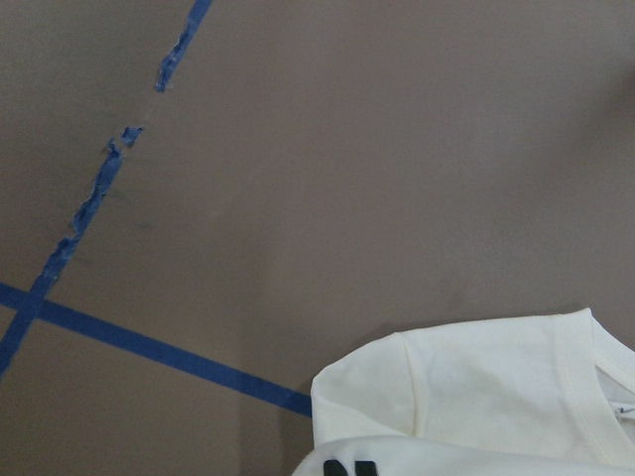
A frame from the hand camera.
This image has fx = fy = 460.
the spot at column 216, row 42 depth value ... 30.7 cm
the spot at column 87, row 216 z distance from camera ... 25.8 cm
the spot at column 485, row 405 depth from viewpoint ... 26.0 cm
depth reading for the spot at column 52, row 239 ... 25.0 cm
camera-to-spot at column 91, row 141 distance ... 27.1 cm
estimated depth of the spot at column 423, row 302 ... 28.1 cm
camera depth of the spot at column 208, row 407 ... 24.1 cm
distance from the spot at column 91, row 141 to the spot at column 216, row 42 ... 10.5 cm
